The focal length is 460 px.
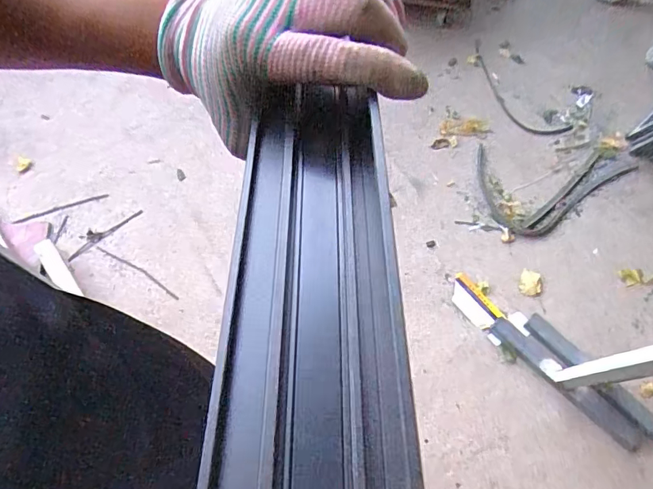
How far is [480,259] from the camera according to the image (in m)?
1.613

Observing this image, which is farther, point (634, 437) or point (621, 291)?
point (621, 291)

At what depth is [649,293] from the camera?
1.620 meters

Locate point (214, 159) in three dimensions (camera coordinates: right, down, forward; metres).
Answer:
(-0.427, -0.322, 1.741)

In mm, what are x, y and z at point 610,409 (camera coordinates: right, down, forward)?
(857, 498, 1381)

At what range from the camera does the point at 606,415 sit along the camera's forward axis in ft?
4.505

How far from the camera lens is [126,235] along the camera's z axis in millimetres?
1589

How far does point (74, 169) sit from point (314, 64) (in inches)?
72.82

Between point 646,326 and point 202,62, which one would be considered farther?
point 646,326

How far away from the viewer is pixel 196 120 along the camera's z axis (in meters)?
1.704

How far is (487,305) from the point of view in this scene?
1.535 m

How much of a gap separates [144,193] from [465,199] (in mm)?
1193

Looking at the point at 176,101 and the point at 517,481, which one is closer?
the point at 517,481

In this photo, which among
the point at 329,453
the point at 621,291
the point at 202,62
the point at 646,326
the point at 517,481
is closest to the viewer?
the point at 202,62

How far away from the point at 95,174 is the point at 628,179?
6.805 feet

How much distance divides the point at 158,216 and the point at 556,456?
150.5cm

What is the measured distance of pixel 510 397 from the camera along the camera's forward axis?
139.8 cm

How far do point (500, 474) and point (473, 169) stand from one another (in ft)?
3.488

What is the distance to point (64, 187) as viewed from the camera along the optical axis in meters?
1.793

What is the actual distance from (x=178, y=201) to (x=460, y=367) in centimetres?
113.5

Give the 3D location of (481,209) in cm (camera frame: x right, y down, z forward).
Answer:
(56.6, -12.7, 167.3)

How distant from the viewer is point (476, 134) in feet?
6.225

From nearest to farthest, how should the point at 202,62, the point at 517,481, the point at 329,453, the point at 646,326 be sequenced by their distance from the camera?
the point at 202,62 → the point at 329,453 → the point at 517,481 → the point at 646,326
